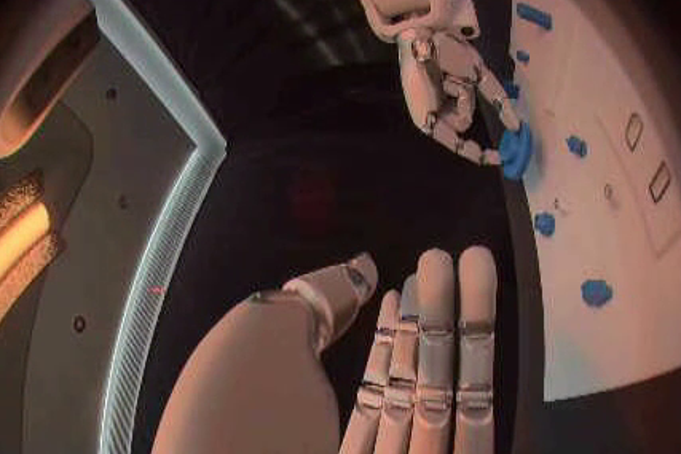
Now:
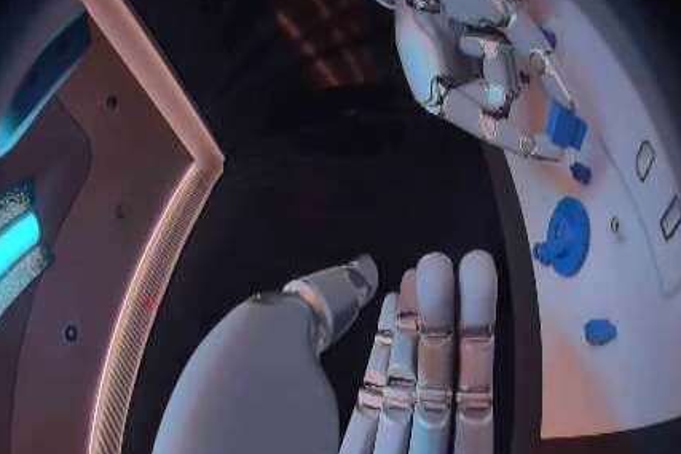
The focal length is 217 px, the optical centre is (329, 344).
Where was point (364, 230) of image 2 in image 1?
[369, 209]
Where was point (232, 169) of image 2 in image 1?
[234, 153]
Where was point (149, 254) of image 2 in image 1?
[154, 242]
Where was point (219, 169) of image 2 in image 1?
[221, 153]
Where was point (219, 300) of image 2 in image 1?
[225, 283]
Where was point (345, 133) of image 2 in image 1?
[348, 113]
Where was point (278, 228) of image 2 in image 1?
[283, 210]
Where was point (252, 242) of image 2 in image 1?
[257, 225]
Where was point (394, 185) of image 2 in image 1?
[398, 164]
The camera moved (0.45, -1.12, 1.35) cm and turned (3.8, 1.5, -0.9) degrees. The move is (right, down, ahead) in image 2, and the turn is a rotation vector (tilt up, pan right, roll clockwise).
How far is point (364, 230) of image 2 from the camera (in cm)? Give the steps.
Match in image 1: (369, 209)
Lens distortion: too large to triangulate
Depth by eye: about 80.4 cm
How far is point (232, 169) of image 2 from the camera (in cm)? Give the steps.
Match in image 1: (234, 153)
Lens distortion: too large to triangulate
Depth by eye: about 139.7 cm
